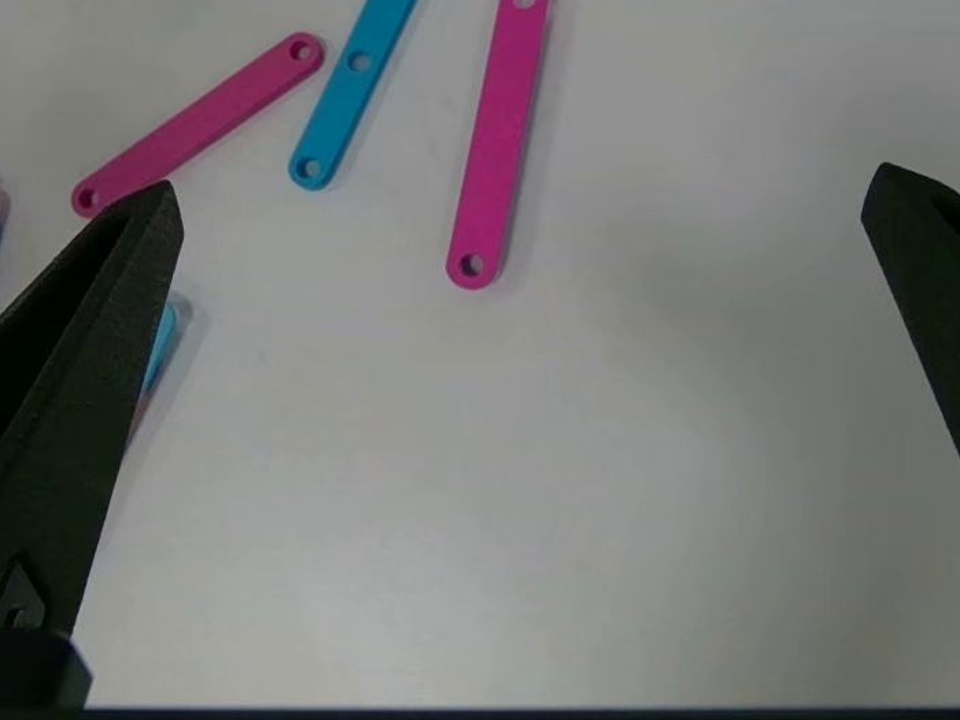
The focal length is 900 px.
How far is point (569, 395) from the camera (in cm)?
34.6
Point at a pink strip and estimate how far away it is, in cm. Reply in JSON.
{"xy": [268, 77], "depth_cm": 38.9}
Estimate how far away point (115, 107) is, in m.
0.406
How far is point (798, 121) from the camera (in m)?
0.355
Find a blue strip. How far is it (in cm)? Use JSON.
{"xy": [329, 132], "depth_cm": 37.8}
